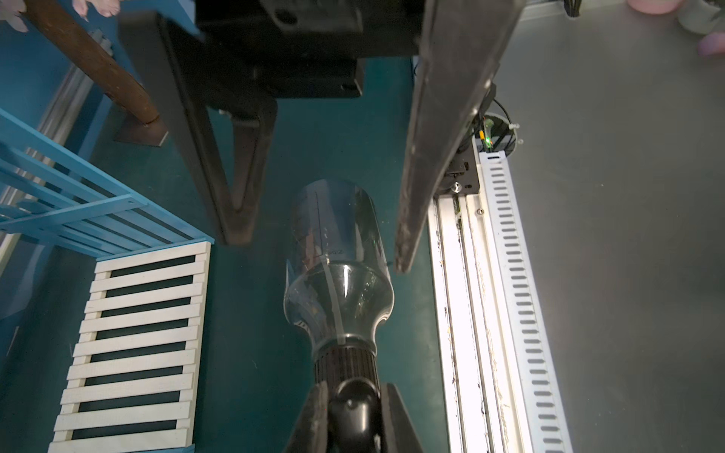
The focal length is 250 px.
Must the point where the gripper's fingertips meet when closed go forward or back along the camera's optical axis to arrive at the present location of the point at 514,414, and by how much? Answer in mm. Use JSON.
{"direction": "forward", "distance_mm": 196}

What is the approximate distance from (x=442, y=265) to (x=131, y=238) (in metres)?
0.480

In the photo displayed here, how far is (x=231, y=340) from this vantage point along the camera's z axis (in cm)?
36.5

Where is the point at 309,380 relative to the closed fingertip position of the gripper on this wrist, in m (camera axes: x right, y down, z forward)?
(-0.065, 0.122, 0.239)

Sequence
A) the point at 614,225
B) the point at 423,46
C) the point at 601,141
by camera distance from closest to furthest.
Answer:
the point at 423,46 < the point at 614,225 < the point at 601,141

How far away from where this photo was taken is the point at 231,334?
368 mm

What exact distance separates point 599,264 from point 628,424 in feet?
0.557

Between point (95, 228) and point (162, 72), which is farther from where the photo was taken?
point (95, 228)

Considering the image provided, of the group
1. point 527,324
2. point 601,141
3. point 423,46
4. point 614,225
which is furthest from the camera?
point 601,141

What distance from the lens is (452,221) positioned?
0.374m

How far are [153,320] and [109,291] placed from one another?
111mm

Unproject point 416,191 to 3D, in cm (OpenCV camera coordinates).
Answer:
(2.1, -1.6, 9.1)

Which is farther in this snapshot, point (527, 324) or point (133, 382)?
point (133, 382)

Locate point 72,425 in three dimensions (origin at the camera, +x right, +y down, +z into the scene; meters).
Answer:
(-0.394, 0.236, 0.345)

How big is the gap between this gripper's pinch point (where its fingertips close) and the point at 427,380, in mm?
262

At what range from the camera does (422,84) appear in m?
0.070

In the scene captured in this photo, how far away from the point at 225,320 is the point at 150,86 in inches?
13.99

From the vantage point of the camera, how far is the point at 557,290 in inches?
12.84

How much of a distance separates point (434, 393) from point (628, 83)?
55.2 centimetres

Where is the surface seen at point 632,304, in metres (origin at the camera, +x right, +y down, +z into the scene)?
(0.337, 0.073, 0.310)

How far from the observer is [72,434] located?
13.59 inches

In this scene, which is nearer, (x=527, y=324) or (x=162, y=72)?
(x=162, y=72)

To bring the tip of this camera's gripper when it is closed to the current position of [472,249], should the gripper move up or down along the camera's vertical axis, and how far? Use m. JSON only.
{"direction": "up", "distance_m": 0.038}

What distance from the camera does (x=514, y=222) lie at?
0.361 metres

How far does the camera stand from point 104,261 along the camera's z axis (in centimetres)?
43.6

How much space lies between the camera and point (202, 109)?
0.095 m

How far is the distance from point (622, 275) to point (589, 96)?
0.280 metres
